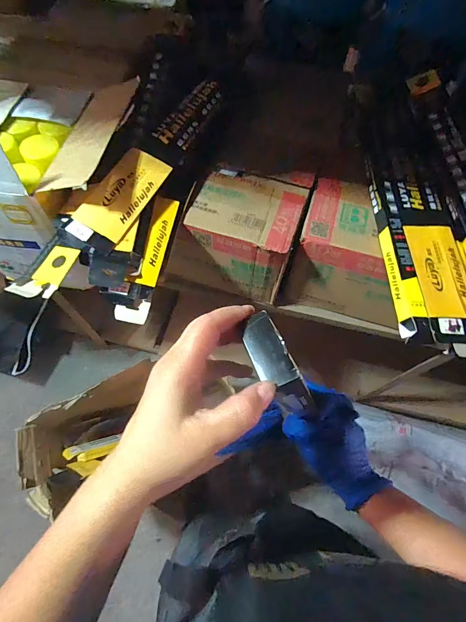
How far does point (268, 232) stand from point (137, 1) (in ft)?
2.129

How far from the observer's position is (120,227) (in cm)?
50.3

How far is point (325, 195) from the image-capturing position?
60.6 cm

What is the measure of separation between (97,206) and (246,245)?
0.250 m

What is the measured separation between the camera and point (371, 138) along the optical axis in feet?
2.189

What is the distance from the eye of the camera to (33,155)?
1.757ft

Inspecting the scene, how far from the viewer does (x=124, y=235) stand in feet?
1.646

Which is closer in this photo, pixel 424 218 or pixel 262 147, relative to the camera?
pixel 424 218

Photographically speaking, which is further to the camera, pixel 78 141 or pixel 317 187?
pixel 317 187

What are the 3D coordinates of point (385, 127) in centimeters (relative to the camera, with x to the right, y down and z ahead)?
(31.9, -38.5, 67.1)

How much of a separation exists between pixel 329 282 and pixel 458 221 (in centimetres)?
23.3

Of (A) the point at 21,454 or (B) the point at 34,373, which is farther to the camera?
(B) the point at 34,373

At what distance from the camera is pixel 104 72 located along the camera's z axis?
63.7 centimetres

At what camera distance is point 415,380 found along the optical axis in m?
1.285

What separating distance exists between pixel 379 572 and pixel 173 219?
1.701 ft

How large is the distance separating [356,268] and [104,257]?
1.420 ft

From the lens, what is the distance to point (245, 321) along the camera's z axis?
23.2 centimetres

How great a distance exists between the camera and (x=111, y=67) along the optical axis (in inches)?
25.28

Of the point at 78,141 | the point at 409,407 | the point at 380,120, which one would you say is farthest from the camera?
the point at 409,407

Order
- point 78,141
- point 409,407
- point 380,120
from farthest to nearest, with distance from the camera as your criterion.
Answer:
point 409,407 → point 380,120 → point 78,141

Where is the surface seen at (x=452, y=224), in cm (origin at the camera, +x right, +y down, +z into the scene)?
(37.5, -14.8, 54.6)

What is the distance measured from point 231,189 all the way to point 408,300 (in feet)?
1.181

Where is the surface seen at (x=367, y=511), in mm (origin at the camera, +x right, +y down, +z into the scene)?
(155, 231, 370)
